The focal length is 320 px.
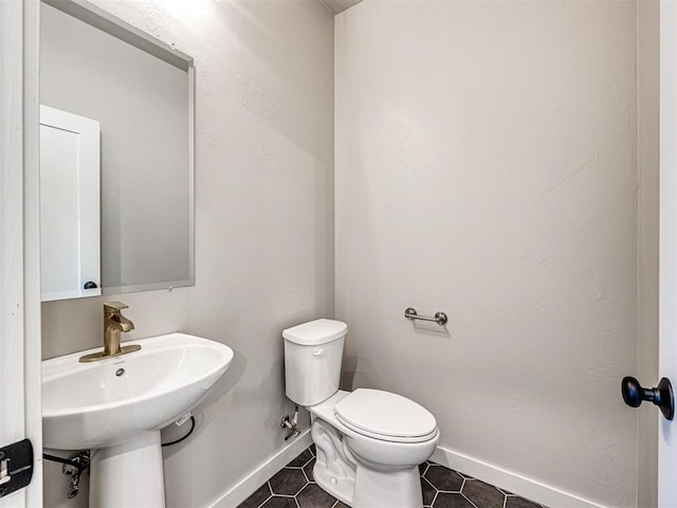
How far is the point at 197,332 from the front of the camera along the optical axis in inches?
50.0

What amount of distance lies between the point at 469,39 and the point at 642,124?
2.77ft

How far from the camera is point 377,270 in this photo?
1.89 metres

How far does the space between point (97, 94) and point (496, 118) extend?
5.25ft

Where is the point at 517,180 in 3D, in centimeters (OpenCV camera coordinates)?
(83, -34, 147)

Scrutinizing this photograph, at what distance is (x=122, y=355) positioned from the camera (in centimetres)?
99

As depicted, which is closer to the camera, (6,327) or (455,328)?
(6,327)

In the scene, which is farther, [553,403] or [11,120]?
[553,403]

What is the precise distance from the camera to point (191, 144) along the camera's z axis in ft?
4.11

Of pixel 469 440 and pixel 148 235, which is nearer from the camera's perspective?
pixel 148 235

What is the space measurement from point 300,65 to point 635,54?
4.86ft

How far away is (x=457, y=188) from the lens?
1621 millimetres

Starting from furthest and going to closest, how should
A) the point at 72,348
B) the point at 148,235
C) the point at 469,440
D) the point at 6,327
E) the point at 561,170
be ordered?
the point at 469,440 → the point at 561,170 → the point at 148,235 → the point at 72,348 → the point at 6,327

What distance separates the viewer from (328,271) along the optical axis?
2.00 m

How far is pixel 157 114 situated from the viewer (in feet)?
3.87

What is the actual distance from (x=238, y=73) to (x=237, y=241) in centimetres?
75

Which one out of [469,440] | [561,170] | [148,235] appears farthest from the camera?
[469,440]

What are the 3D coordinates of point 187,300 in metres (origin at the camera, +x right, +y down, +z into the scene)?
(-0.59, 0.18, 1.24)

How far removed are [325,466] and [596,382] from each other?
129 centimetres

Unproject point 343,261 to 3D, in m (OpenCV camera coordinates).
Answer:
(0.03, 0.05, 2.03)

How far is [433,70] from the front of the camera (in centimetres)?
167

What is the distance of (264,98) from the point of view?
1.55m

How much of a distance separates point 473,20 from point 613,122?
80 cm
